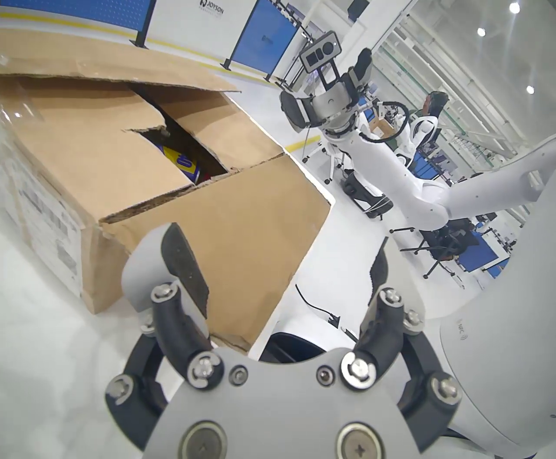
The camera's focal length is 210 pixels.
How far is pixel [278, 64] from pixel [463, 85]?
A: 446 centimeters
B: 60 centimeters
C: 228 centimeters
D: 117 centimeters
A

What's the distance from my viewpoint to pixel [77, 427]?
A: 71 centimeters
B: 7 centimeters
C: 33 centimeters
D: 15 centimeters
D

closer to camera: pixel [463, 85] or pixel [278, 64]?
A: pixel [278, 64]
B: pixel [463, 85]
A

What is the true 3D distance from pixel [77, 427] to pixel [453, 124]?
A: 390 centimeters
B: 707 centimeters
B

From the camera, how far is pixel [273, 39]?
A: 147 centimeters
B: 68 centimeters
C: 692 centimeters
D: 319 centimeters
D

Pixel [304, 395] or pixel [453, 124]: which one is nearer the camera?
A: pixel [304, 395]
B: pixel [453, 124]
A

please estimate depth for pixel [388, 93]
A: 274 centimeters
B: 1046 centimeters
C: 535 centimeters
C

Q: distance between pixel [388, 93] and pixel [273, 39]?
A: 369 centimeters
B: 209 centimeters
A

